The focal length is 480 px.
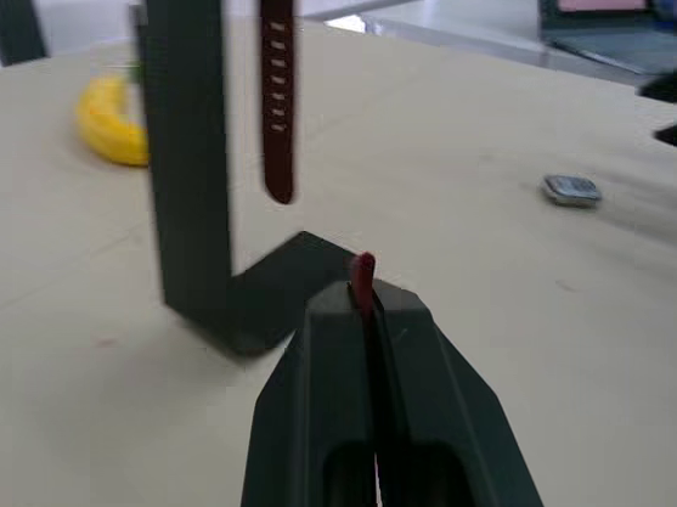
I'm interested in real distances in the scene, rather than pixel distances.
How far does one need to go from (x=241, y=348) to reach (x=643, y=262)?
0.896 feet

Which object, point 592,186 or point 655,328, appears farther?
point 592,186

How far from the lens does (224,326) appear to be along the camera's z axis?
0.23 meters

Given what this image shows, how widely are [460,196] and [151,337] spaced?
25.3 centimetres

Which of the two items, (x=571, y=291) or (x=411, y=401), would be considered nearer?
(x=411, y=401)

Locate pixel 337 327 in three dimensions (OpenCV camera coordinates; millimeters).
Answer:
(0, 11, 74)

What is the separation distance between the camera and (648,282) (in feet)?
1.01

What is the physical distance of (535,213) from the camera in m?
0.37

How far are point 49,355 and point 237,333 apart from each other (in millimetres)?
88

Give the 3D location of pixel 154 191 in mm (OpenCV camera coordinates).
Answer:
(-81, -27, 208)

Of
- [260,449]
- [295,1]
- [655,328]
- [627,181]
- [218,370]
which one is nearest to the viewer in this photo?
[260,449]

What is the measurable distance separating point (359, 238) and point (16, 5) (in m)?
0.62

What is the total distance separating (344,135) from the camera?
17.88 inches

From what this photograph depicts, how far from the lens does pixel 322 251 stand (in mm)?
307

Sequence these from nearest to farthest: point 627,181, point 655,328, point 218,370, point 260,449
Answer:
point 260,449
point 218,370
point 655,328
point 627,181

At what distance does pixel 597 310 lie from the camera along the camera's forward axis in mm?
284

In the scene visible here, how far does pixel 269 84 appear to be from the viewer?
0.18 metres

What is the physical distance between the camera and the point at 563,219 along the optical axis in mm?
363

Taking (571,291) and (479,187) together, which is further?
(479,187)

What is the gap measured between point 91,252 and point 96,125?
140mm

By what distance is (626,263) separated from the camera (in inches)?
12.79

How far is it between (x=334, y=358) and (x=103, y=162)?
1.209 ft

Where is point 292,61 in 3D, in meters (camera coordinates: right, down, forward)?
(-0.017, -0.071, 0.177)
